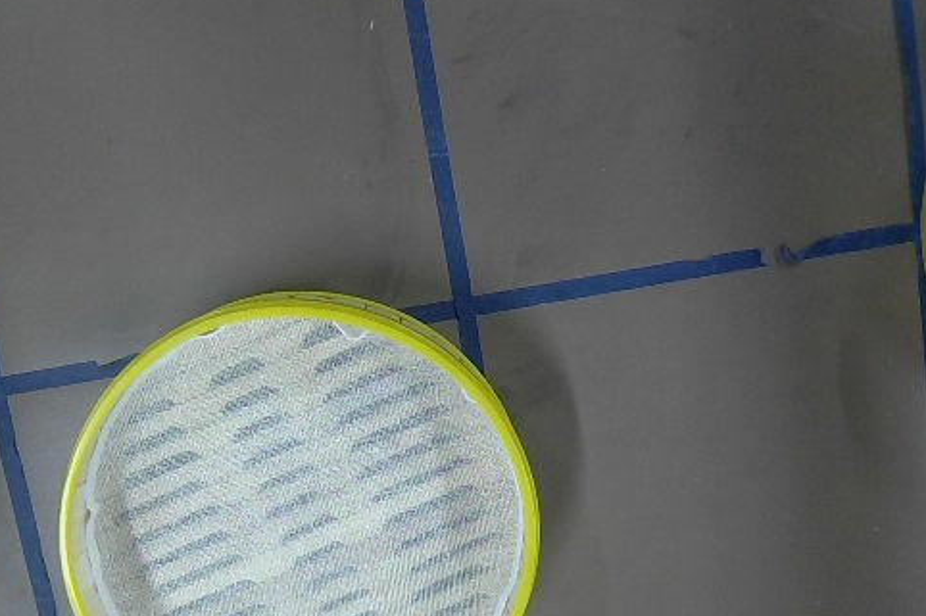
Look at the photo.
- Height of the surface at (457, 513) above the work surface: 3 centimetres.
